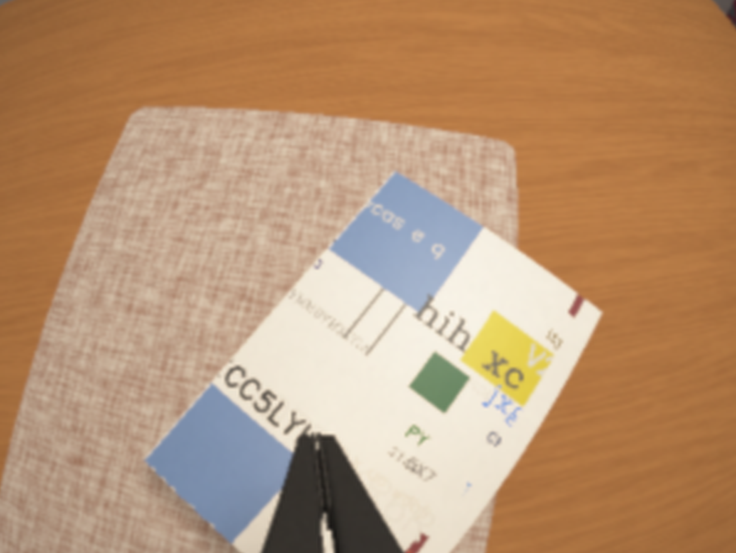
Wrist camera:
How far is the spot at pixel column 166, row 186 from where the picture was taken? 28.2 centimeters.
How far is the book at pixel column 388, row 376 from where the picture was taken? 22.3 centimeters.
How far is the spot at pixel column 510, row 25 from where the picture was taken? 35.7 centimeters.
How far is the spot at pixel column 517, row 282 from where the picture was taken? 24.5 centimeters.
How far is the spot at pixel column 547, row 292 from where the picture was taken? 24.3 centimeters.
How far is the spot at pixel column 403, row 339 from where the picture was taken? 23.1 centimeters.
